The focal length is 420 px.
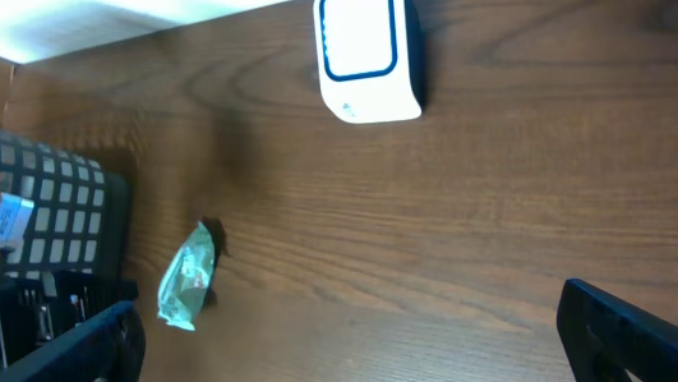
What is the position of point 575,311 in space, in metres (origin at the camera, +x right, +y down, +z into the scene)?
(0.050, 0.025, 0.088)

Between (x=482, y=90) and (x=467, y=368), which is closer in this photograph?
(x=467, y=368)

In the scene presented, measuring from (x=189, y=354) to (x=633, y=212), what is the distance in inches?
18.88

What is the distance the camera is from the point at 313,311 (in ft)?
1.42

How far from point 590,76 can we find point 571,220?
0.403 feet

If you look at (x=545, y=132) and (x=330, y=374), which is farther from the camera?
(x=330, y=374)

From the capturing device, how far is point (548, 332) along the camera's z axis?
1.093 feet

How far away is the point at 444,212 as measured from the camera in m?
0.39

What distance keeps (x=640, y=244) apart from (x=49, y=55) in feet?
3.12

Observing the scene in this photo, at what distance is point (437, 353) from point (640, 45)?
308mm

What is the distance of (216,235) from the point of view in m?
0.51

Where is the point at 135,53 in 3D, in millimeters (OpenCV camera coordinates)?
(-322, -219, 644)

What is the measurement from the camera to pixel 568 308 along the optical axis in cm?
9.1

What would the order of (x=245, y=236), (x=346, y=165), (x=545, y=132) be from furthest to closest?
(x=245, y=236), (x=346, y=165), (x=545, y=132)

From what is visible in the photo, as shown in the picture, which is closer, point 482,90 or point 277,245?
point 482,90

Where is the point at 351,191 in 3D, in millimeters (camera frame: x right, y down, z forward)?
(13, 0, 432)

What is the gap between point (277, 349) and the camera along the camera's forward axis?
0.45 metres

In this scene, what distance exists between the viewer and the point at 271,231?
47.2 cm

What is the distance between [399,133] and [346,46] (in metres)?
0.10

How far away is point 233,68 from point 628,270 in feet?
1.57

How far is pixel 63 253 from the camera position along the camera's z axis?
19.69 inches

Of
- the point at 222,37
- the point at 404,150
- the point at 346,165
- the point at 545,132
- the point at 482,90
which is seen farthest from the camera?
the point at 222,37

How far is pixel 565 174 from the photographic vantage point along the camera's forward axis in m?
0.34
